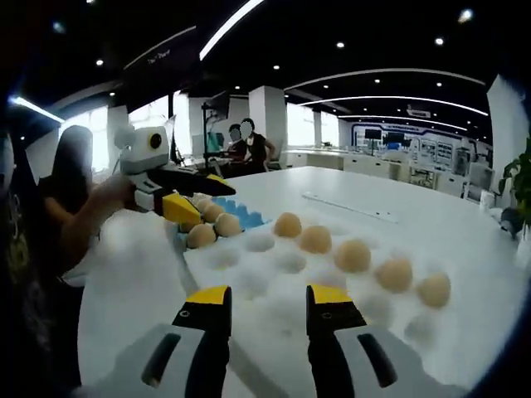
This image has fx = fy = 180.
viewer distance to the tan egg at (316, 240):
20.1 centimetres
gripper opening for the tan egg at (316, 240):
3.7 centimetres
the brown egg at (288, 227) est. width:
3.7 centimetres
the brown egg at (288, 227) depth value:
23.7 centimetres
